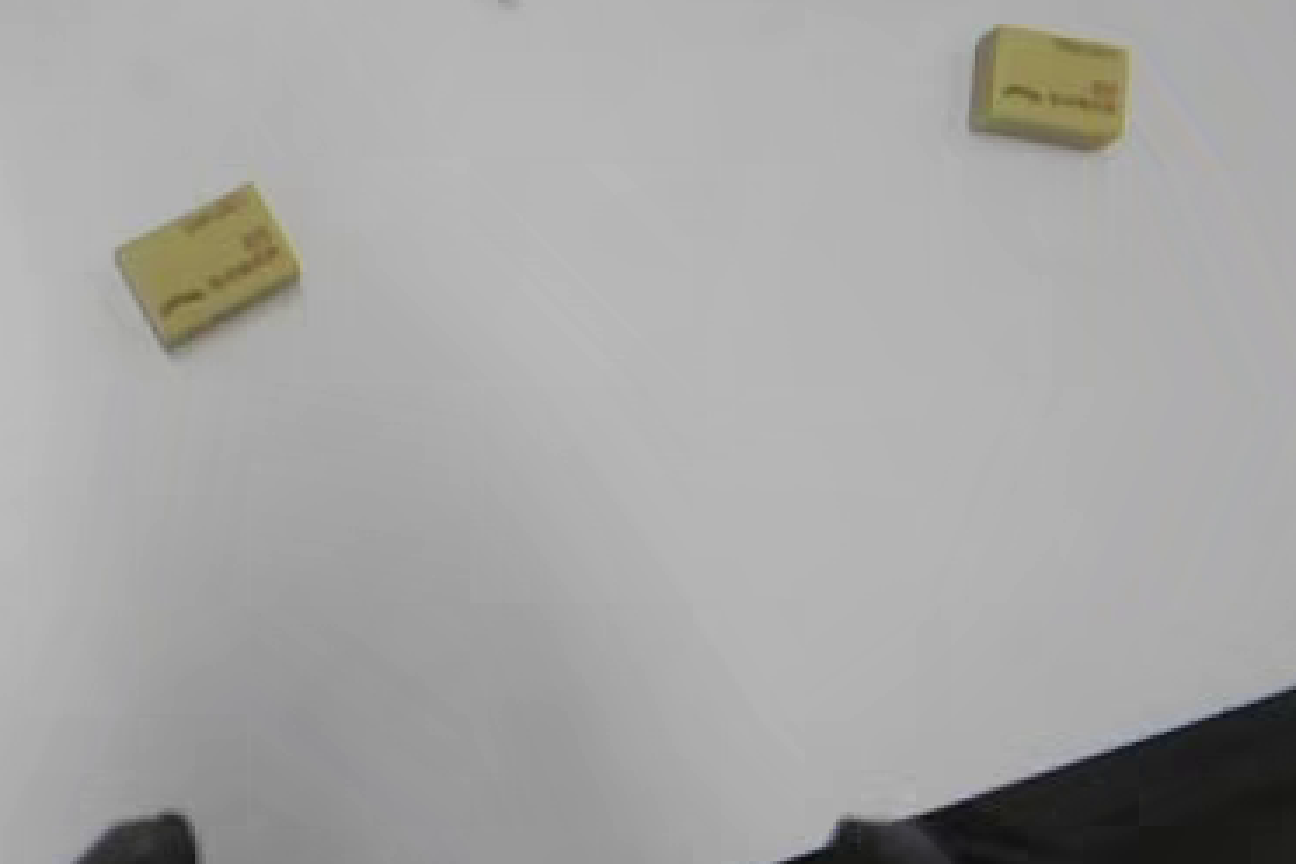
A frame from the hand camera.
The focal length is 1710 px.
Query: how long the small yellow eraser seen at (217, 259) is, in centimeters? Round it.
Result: roughly 3 cm
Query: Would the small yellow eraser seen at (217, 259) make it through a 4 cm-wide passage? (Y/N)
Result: Y
